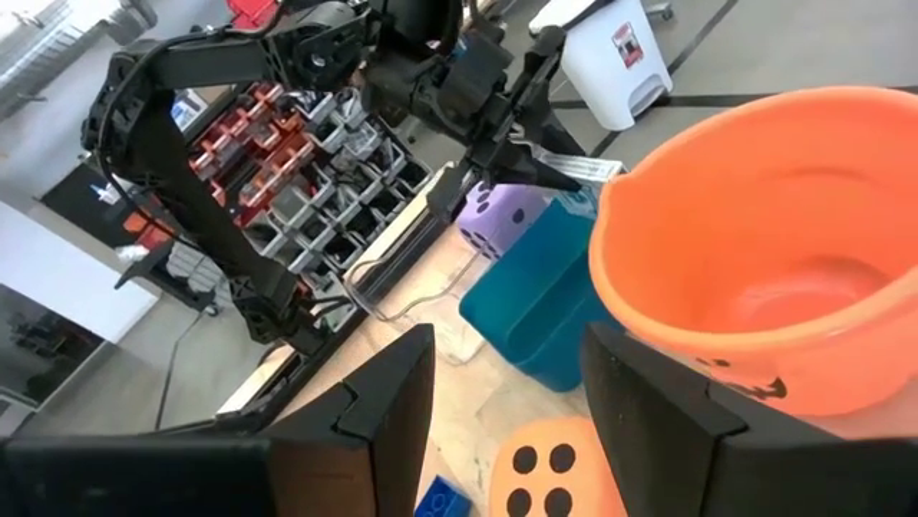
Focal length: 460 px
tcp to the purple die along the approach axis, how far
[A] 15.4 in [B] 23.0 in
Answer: A
